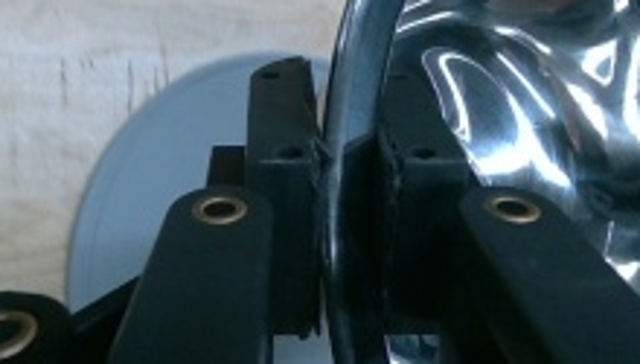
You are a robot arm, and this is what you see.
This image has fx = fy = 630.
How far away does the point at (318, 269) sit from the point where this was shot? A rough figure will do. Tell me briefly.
Around 9 centimetres.
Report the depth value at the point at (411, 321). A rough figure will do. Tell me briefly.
9 centimetres from the camera.
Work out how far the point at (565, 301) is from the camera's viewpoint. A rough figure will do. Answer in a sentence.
I'd estimate 6 centimetres.
